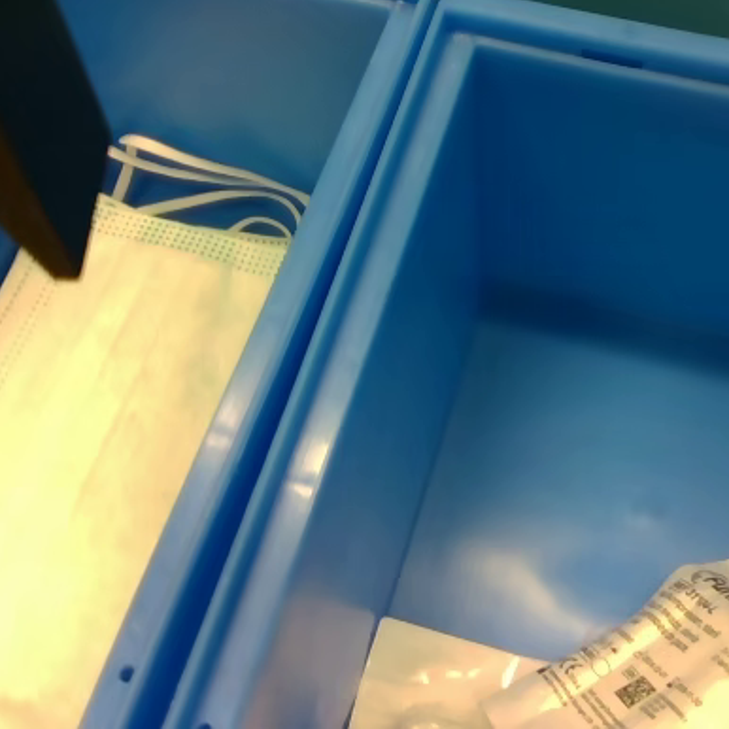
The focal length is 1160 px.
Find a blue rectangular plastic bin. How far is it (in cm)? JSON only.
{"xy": [635, 337], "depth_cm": 37.8}
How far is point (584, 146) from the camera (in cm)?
30.8
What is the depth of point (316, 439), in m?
0.236
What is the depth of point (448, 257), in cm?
30.9
